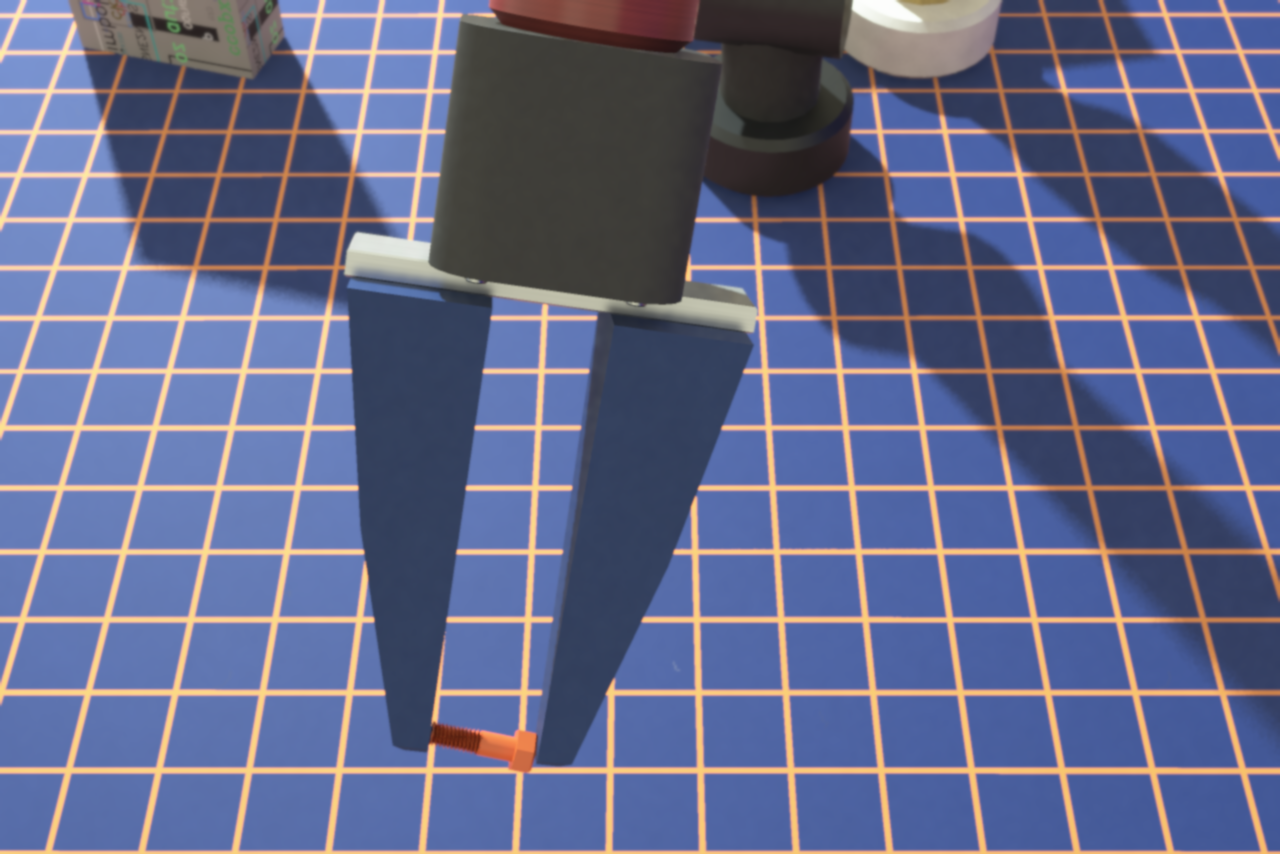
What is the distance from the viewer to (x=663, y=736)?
2.004ft

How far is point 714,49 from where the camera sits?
87.9 centimetres

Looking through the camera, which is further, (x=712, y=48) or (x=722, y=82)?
(x=712, y=48)

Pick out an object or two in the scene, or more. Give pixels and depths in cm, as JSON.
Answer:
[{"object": "bolt", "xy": [489, 744], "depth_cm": 39.7}]

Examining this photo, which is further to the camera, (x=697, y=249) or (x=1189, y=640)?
(x=697, y=249)

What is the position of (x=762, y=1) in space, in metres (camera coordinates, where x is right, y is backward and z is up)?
(0.054, -0.729, 0.186)

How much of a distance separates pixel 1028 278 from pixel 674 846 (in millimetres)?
329

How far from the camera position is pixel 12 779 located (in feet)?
1.968

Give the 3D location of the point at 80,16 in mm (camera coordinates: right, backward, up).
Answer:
(-291, -865, 213)

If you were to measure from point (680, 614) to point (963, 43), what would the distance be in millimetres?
367

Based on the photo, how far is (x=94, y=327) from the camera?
0.747 metres

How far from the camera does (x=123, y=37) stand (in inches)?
34.13

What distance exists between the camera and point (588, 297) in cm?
36.0

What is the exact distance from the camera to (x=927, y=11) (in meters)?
0.842

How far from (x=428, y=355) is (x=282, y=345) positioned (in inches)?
15.97

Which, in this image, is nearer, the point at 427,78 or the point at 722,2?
the point at 722,2

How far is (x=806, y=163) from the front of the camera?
787 mm

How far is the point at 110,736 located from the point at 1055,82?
56.1 cm
